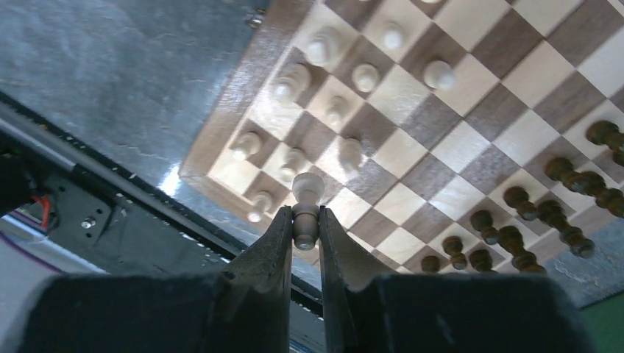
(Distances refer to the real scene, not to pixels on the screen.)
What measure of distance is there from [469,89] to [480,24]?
0.038 m

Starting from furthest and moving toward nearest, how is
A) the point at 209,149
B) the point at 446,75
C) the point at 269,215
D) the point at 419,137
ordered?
the point at 269,215 → the point at 209,149 → the point at 419,137 → the point at 446,75

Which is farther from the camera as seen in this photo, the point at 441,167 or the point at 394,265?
the point at 394,265

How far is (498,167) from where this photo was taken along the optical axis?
0.225 metres

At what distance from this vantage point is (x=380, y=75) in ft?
0.679

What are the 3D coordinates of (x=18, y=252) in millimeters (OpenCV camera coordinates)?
(-341, 88, 366)

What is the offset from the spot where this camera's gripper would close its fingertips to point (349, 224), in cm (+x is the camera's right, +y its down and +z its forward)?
(3.5, 2.2, 11.5)

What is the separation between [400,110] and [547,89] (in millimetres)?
90

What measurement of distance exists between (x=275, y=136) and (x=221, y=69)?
69 millimetres

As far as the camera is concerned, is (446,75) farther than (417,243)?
No

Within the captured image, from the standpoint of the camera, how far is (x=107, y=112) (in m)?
0.274

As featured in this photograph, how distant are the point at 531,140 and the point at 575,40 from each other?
63 mm

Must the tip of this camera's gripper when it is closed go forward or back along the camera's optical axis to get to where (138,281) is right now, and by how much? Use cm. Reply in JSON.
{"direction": "back", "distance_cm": 11.5}

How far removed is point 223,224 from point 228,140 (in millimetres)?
107

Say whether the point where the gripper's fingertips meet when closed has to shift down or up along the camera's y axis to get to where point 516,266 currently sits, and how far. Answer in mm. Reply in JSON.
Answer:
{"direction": "down", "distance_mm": 46}

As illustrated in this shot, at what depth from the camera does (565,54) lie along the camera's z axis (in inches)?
7.38

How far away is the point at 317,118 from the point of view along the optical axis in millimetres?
227

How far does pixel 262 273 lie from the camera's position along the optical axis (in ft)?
0.247

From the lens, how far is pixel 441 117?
0.214 m

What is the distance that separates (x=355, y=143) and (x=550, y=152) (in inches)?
5.27

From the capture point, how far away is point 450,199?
0.242 meters

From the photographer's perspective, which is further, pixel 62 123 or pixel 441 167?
pixel 62 123

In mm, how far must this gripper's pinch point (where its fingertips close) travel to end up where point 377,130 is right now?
103

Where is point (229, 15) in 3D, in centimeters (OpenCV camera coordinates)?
(-5.8, -11.6, 22.5)

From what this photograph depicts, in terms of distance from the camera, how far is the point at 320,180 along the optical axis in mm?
160

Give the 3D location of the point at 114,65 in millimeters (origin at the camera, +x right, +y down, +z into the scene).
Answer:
(-159, -90, 254)

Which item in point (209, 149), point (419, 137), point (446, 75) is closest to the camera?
point (446, 75)
